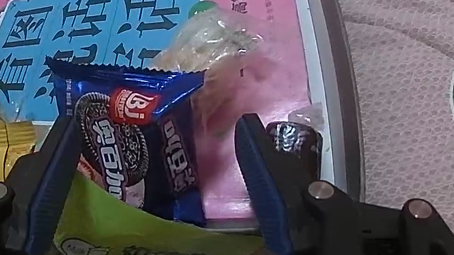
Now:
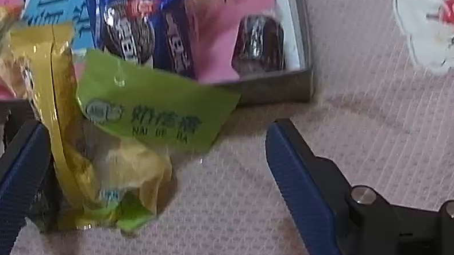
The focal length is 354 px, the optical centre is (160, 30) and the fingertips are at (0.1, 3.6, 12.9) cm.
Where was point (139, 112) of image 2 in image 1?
[131, 250]
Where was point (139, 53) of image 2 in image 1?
[126, 170]
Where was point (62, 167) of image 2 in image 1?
out of view
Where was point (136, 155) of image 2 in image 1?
out of view
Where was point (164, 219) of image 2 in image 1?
out of view
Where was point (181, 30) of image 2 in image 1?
[185, 138]
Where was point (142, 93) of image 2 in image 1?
[136, 236]
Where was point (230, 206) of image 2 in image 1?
out of view
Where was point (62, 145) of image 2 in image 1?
out of view
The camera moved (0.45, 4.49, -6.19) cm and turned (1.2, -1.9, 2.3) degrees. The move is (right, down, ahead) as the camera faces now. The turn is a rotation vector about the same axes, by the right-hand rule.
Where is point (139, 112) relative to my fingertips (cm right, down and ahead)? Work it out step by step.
Match in image 1: (131, 250)
Lens distortion: too large to triangulate
Estimated depth ≈ 17.1 cm
Right of the camera = (x − centre x) × depth / focal length = (139 − 160) × 17.1 / 354 = -1.0 cm
Down from the camera = (y − centre y) × depth / focal length = (112 − 30) × 17.1 / 354 = 4.0 cm
Offset = (right, down, depth) − fingertips = (-1.0, 4.0, 17.1) − (0.1, 3.6, 12.9) = (-1.1, 0.4, 4.2) cm
Between the fingers? no
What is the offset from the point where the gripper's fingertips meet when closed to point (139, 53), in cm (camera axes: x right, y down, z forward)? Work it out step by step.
Match in image 1: (126, 170)
Lens distortion: small
Without the rotation = (126, 170) rotated by (-1.2, 1.9, -2.3) degrees = (143, 179)
Parallax in y = 179 − 53 = 126 px
Pixels from centre = 179 − 30 = 149 px
Depth = (focal length × move down − pixels from centre × move ahead) / parallax = (354 × 4.49 − 149 × (-6.19)) / 126 = (1589.46 − (-922.31)) / 126 = 2511.77 / 126 = 19.9 cm
Right of the camera = (x − centre x) × depth / focal length = (139 − 160) × 19.9 / 354 = -1.2 cm
Down from the camera = (y − centre y) × depth / focal length = (53 − 30) × 19.9 / 354 = 1.3 cm
Offset = (right, down, depth) − fingertips = (-1.2, 1.3, 19.9) − (0.1, 3.6, 12.9) = (-1.3, -2.3, 7.0) cm
Between the fingers? no
